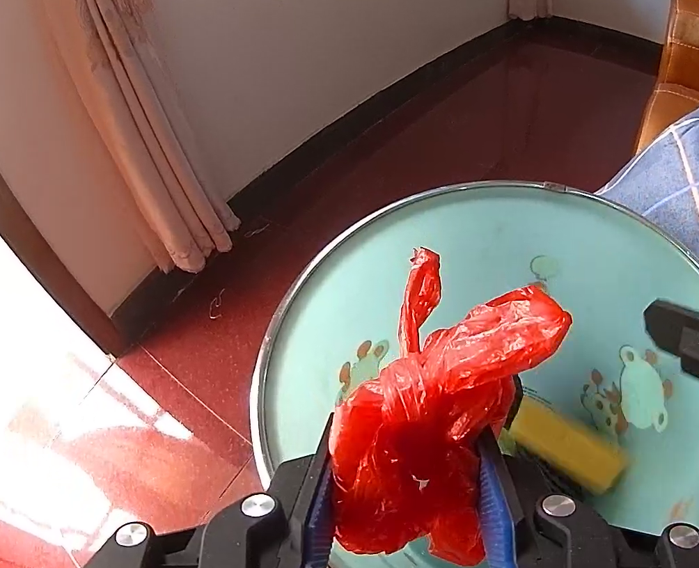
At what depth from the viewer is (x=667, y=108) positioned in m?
0.663

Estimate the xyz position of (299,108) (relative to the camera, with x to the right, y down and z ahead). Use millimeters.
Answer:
(-161, -523, 1204)

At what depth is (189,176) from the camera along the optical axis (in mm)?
839

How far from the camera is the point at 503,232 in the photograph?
0.236 meters

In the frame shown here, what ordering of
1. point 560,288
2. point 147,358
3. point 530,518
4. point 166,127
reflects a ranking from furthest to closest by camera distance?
point 147,358 → point 166,127 → point 560,288 → point 530,518

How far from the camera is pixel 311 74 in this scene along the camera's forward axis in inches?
46.51

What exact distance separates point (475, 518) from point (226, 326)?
0.953 m

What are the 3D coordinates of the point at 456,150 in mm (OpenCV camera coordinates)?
(338, -443, 1329)

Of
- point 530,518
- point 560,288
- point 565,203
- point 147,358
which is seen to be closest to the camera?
point 530,518

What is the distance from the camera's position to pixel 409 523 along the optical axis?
0.087 metres

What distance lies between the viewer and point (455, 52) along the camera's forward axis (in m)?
1.699

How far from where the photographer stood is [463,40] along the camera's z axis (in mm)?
1718

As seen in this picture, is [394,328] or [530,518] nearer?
[530,518]

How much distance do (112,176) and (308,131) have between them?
0.649m

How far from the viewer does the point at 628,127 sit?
1323 mm

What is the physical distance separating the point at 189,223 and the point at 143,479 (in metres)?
0.559

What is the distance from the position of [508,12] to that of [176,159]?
2.059 m

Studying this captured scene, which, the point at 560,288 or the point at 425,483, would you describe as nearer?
the point at 425,483

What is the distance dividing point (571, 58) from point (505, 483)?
2.391m

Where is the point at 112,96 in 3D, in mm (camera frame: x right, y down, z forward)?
(-444, -348, 650)

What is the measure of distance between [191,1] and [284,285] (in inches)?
29.06

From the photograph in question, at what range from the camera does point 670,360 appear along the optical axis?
189 mm

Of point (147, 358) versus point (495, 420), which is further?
point (147, 358)
